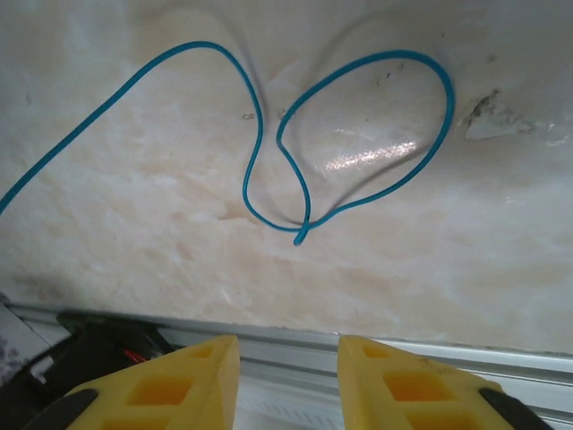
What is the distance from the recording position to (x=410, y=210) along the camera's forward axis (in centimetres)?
12.5

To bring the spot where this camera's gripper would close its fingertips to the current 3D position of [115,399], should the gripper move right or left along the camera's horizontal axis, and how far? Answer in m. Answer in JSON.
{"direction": "left", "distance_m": 0.031}

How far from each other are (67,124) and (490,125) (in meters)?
0.195

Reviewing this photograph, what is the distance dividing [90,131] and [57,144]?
0.120ft

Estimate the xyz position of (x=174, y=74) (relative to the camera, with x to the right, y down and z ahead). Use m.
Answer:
(-0.043, -0.055, 0.134)

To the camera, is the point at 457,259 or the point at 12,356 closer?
the point at 457,259

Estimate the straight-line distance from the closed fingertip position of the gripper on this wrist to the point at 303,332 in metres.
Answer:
0.120

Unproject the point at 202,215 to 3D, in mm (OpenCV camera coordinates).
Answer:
(-43, -2, 181)

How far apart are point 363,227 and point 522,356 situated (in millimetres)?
87

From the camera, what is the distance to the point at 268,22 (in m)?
0.107

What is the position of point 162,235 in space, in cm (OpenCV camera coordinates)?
(-7.4, 1.0, 21.0)

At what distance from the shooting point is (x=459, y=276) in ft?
0.437

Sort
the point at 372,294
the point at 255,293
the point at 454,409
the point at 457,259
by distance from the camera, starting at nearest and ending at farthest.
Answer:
the point at 454,409
the point at 457,259
the point at 372,294
the point at 255,293

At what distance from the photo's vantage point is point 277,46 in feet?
0.361

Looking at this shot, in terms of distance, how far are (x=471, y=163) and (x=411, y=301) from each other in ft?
0.232

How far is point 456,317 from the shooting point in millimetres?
147

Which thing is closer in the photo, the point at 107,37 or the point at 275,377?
the point at 107,37

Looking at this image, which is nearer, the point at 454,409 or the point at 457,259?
the point at 454,409

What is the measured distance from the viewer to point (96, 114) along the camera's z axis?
0.554ft

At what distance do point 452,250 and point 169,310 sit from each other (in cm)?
22.1

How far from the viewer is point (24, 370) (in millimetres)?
315

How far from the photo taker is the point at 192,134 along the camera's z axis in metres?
0.149

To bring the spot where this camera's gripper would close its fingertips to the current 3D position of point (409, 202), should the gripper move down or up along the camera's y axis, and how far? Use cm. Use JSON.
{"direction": "up", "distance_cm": 4.1}

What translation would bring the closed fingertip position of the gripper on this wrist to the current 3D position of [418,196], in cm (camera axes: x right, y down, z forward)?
(4.4, -4.3, 2.7)

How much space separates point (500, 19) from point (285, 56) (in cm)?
5.9

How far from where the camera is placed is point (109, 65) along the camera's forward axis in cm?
14.6

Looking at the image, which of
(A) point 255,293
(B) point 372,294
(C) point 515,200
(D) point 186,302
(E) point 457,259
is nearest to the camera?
(C) point 515,200
